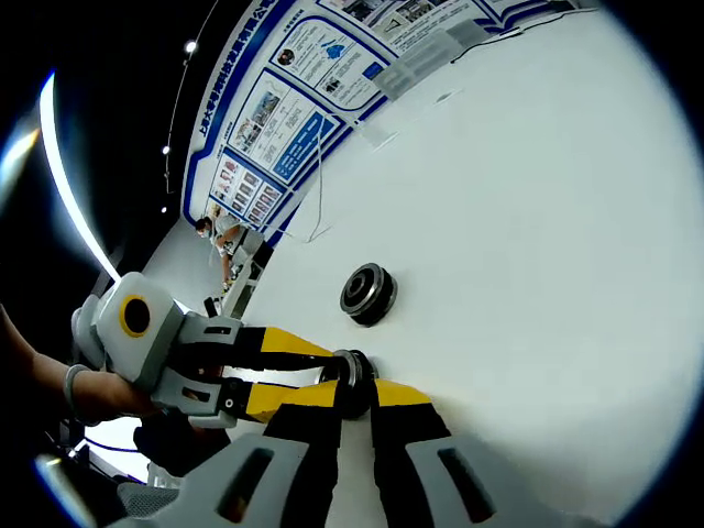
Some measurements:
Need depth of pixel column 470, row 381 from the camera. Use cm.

8.6cm

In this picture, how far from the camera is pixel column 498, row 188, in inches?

5.1in

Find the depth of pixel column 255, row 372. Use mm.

297mm

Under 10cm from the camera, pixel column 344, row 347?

no

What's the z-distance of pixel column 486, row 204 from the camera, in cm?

13.3cm

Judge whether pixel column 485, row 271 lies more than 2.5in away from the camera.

yes

